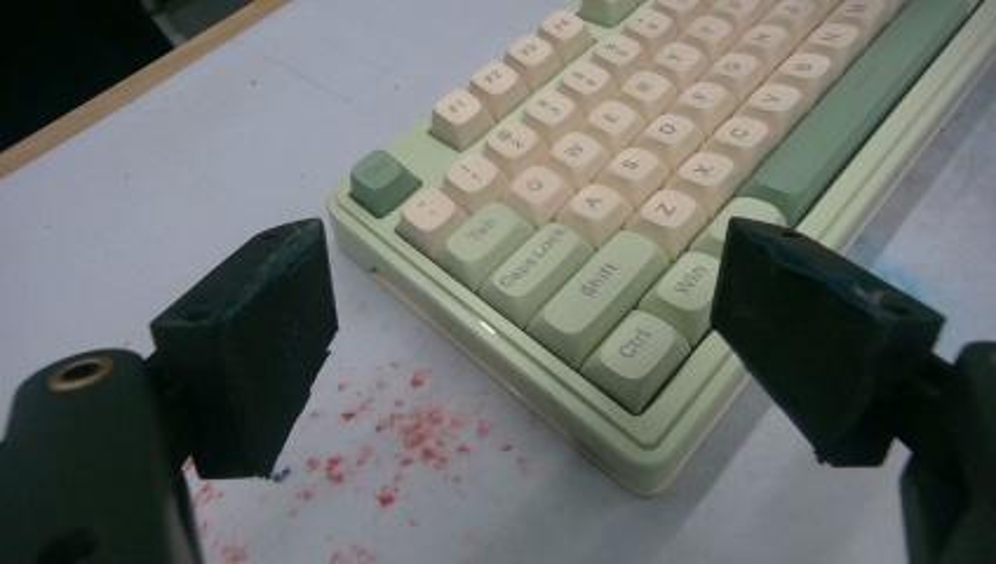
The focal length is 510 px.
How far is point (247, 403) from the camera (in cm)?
7.3
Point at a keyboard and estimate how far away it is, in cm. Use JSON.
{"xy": [665, 116], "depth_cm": 16.6}
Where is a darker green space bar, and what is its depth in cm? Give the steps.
Pixel: (799, 170)
Opposite edges: (838, 83), (881, 118)
Size in pixels = √((881 − 838)² + (118 − 83)²) = 55 px
Real size ≈ 1.7 cm
Distance from the camera = focal length × real size / size in pixels = 510 × 1.7 / 55 = 15.8 cm
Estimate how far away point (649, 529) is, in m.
0.125
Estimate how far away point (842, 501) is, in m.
0.120
